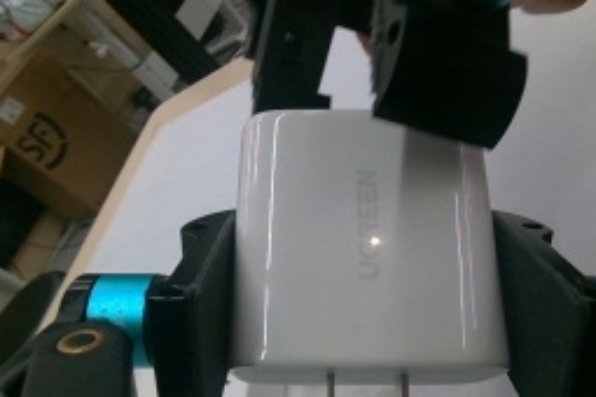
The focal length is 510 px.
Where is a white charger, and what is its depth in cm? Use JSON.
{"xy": [368, 300], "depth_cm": 8.0}
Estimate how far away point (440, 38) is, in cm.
9.1
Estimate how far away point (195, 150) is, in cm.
52.4
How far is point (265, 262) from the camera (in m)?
0.08
